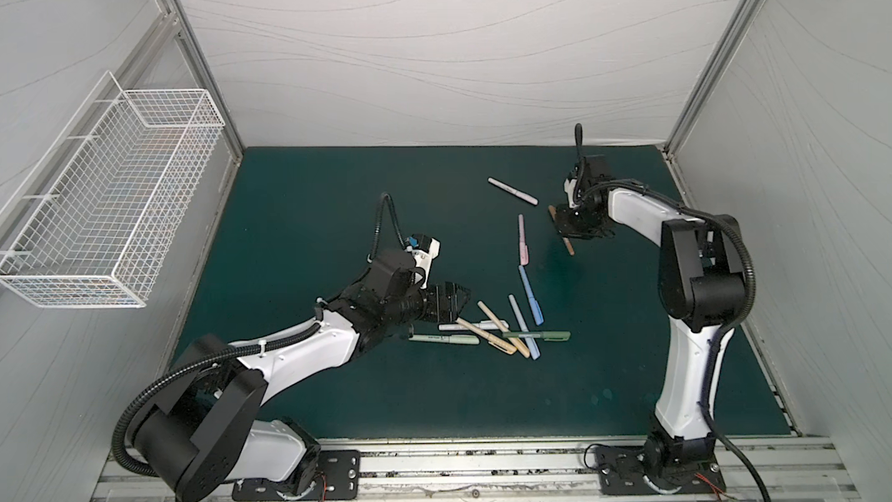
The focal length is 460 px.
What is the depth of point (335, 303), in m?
0.66
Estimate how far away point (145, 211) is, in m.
0.61
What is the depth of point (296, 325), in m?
0.57
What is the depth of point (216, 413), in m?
0.43
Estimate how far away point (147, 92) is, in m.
0.77
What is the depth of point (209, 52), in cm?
104.1
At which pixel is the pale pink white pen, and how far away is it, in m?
(511, 190), 1.153 m
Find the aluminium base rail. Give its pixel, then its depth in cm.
(532, 472), 77.0 cm
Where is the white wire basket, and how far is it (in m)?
(102, 214), 0.703 m
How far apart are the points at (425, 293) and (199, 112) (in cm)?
47.3
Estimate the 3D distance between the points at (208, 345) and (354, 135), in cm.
83.0
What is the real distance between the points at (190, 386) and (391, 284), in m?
0.29
